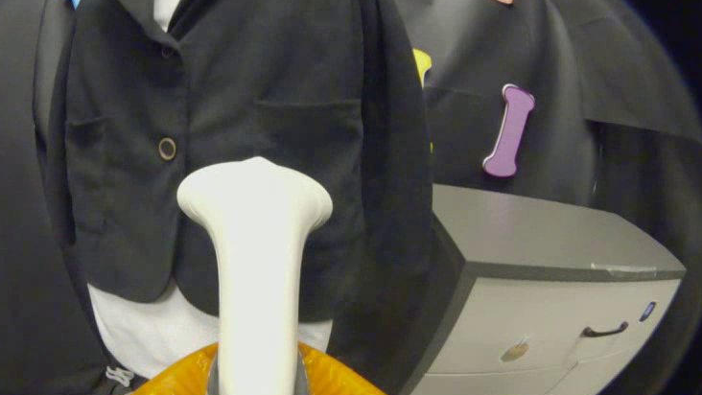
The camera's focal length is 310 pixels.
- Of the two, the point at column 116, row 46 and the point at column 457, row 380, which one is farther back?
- The point at column 457, row 380.
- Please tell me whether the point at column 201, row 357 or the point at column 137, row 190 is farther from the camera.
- Farther: the point at column 137, row 190
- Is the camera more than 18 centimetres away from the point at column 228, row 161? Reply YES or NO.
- YES
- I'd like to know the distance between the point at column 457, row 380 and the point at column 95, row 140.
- That's roughly 53.1 centimetres.
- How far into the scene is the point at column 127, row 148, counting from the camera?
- Approximately 25.2 centimetres.
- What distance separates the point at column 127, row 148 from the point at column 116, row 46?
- Looks like 14.9 centimetres.
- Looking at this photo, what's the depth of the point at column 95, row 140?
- That's 24.8 centimetres.
